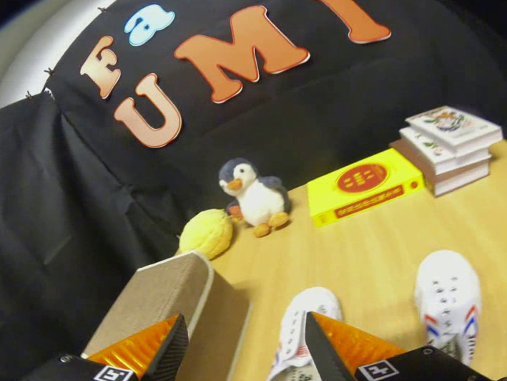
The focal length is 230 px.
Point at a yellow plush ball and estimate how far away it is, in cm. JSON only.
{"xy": [205, 236], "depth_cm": 61.6}
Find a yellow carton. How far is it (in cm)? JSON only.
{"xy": [374, 181], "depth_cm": 46.6}
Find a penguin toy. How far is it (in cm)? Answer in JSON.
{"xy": [259, 192], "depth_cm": 58.3}
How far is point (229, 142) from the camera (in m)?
0.799
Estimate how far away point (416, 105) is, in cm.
48.3
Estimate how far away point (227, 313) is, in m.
0.360
